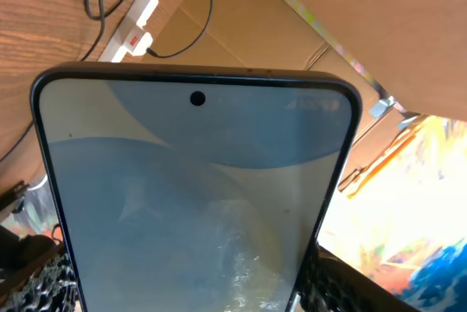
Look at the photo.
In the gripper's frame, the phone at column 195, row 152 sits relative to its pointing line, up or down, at 4.2 cm up.
